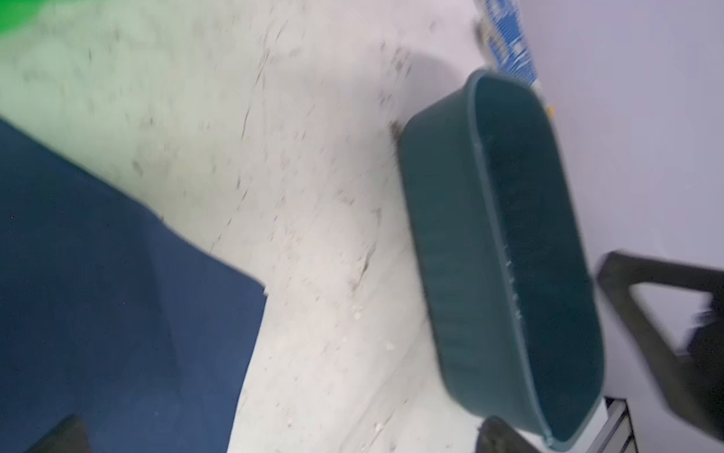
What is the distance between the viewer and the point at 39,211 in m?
0.129

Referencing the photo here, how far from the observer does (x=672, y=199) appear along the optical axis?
574 millimetres

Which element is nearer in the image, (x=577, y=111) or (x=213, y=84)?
(x=213, y=84)

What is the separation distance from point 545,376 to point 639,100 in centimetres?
39.7

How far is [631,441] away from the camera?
0.618 metres

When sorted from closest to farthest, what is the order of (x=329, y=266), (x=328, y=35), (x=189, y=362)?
(x=189, y=362)
(x=329, y=266)
(x=328, y=35)

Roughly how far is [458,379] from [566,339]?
142mm

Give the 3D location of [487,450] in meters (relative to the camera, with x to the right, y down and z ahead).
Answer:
(0.027, 0.048, 0.098)

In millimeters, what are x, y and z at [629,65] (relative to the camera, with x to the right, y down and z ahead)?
(340, -198, 587)

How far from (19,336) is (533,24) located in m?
0.722

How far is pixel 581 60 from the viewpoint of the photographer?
0.614 metres

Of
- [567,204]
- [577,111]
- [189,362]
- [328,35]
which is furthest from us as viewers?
[577,111]

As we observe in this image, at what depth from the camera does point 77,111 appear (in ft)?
0.474

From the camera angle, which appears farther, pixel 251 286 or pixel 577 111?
pixel 577 111

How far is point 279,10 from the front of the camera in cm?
24.5

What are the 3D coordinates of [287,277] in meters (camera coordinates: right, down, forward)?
(-0.043, 0.026, 0.214)

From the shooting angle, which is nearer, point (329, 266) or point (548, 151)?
point (329, 266)

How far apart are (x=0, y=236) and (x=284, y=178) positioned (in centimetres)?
13.7

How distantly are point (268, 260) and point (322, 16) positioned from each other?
17.2 cm

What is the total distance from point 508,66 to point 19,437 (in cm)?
54.1

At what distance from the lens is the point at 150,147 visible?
0.166m

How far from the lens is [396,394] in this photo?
26.8cm

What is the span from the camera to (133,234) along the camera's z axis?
153 mm
